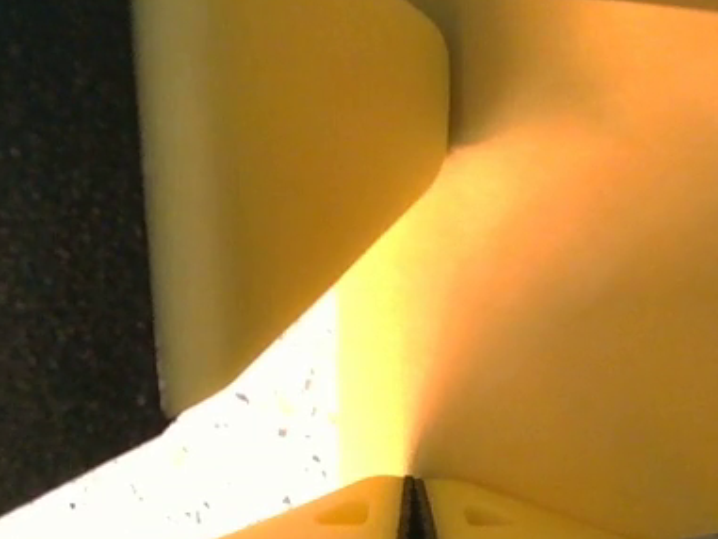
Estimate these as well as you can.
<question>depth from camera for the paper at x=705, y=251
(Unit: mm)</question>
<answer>Approx. 64 mm</answer>
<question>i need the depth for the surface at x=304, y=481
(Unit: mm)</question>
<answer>Approx. 108 mm</answer>
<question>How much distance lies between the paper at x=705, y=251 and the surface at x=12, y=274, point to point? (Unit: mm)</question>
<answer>Approx. 55 mm</answer>
